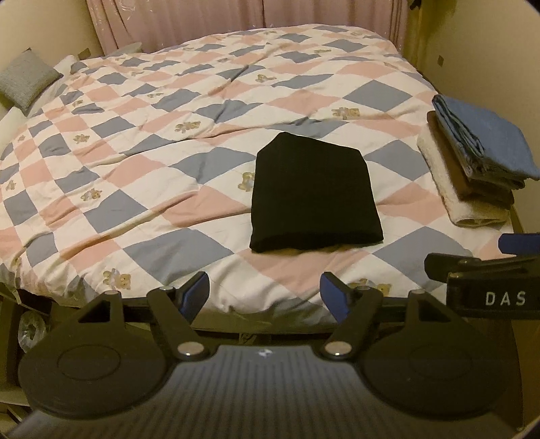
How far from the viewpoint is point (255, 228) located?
0.433 m

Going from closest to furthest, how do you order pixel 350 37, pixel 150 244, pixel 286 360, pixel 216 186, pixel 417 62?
1. pixel 286 360
2. pixel 150 244
3. pixel 216 186
4. pixel 350 37
5. pixel 417 62

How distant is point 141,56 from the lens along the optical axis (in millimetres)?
1177

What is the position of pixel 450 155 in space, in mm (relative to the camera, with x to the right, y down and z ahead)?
(410, -128, 433)

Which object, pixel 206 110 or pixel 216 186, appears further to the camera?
pixel 206 110

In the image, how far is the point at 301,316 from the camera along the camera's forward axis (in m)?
0.410

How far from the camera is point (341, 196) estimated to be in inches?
17.75

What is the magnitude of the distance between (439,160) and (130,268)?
0.712m

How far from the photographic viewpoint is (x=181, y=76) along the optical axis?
0.938 meters

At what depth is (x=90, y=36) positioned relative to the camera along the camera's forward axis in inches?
55.49

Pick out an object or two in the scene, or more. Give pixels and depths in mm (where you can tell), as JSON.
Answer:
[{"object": "black garment", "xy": [315, 194], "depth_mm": 456}, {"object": "grey cushion", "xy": [25, 78]}, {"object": "bed", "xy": [134, 142], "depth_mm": 714}]

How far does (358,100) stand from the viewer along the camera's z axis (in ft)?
2.197

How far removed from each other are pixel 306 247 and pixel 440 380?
39.2 cm

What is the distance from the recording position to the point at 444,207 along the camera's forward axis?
0.452 meters

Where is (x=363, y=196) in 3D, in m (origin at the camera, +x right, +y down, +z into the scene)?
(0.186, -0.032, 0.450)

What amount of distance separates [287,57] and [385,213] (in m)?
0.825

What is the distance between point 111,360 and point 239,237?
40.1 cm

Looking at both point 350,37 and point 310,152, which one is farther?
point 350,37
